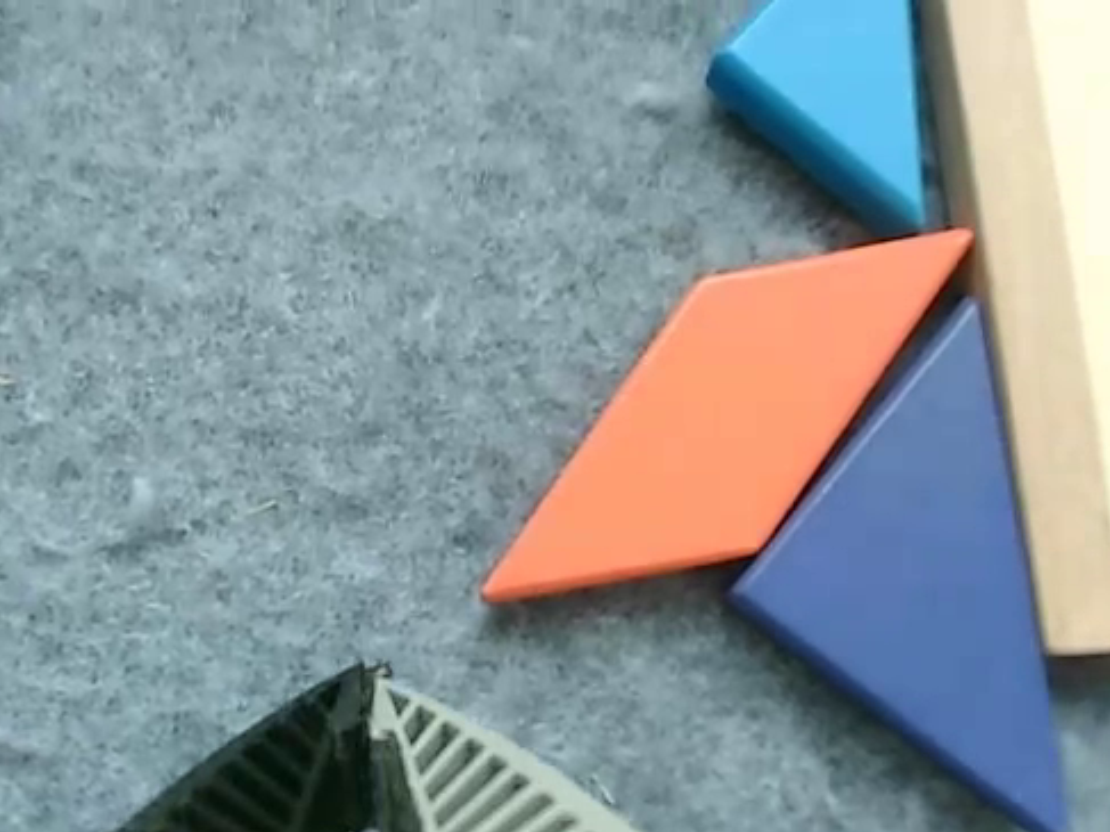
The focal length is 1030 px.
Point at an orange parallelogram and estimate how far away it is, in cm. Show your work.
Location: (739, 413)
Opposite edges: (643, 356), (812, 476)
Apparent span = √((812 - 643)² + (476 - 356)²) = 207 px
Real span ≈ 2.5 cm
Depth = focal length · real span / apparent span = 1030 · 2.5 / 207 = 12.4 cm
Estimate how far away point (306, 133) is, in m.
0.145
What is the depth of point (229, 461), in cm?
14.1
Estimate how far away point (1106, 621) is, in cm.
11.9
